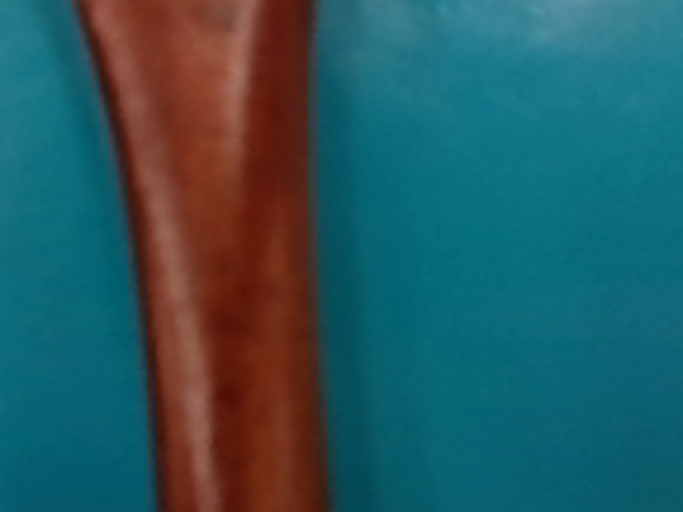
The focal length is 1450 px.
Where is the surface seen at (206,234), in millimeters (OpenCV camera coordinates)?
(-6, -1, 66)

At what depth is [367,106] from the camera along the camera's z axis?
0.249 feet

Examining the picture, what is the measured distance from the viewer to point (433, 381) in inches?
3.02

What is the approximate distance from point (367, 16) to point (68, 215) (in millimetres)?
19

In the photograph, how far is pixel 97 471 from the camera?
7.5cm

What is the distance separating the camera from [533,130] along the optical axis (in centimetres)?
7.7

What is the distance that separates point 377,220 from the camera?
7.6 cm

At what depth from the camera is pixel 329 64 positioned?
7.6cm

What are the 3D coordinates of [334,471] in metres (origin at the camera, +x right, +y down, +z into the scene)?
(0.000, 0.011, 0.076)

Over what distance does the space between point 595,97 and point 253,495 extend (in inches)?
1.09

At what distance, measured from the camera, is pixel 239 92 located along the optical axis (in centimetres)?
6.7

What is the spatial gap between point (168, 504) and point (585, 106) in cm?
3.0

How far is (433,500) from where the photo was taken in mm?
77

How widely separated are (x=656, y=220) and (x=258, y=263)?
0.90 inches

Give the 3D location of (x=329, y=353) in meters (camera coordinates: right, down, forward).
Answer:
(-0.001, 0.005, 0.076)

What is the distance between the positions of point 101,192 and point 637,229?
1.10 inches

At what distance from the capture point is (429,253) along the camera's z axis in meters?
0.077
